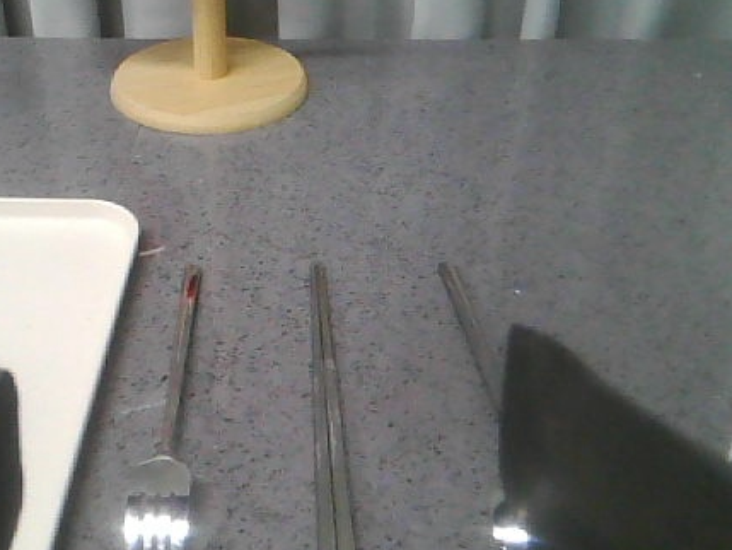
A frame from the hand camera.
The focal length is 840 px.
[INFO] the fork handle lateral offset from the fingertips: 3.6 cm to the left
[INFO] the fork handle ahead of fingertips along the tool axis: 30.4 cm
